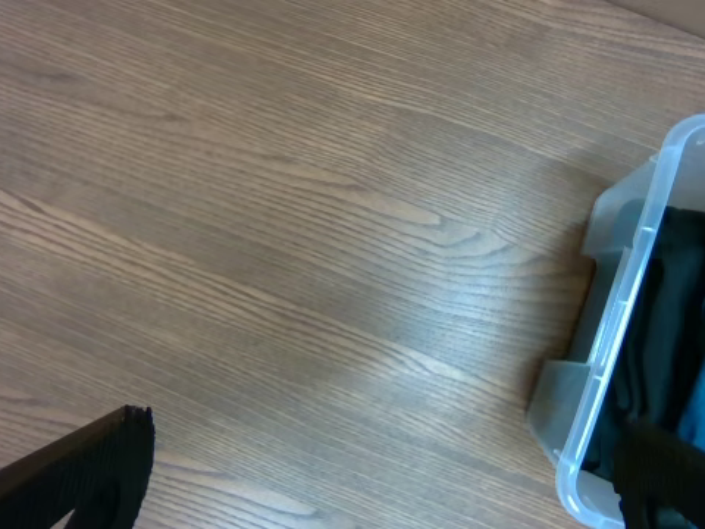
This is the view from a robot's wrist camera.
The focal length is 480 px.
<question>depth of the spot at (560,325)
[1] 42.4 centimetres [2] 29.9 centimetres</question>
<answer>[1] 42.4 centimetres</answer>
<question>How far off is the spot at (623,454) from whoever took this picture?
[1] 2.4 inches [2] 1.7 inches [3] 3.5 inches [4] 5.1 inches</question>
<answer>[3] 3.5 inches</answer>
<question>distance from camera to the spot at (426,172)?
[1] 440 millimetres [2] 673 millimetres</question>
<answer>[1] 440 millimetres</answer>
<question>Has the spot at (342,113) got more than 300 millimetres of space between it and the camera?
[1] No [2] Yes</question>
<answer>[2] Yes</answer>
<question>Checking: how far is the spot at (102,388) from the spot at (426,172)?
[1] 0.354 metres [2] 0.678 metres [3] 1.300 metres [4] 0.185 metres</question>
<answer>[1] 0.354 metres</answer>
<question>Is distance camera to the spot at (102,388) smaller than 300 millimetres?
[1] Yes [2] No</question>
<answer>[2] No</answer>
